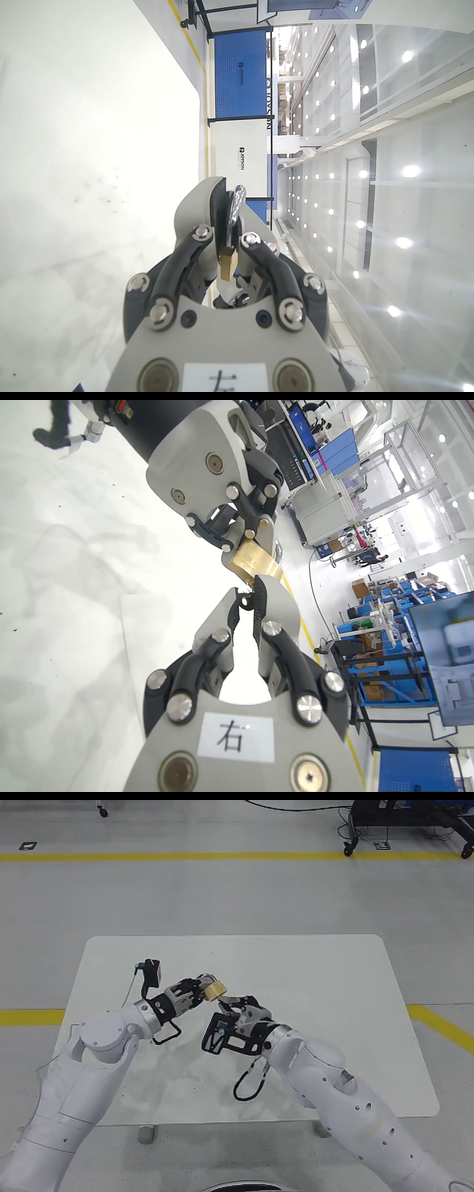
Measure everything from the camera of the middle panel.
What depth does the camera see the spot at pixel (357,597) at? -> 523.5 cm
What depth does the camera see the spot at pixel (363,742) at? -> 230.9 cm
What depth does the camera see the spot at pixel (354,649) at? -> 205.1 cm
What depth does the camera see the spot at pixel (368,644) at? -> 255.4 cm
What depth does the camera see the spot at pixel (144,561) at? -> 27.8 cm
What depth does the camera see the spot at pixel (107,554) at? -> 24.3 cm
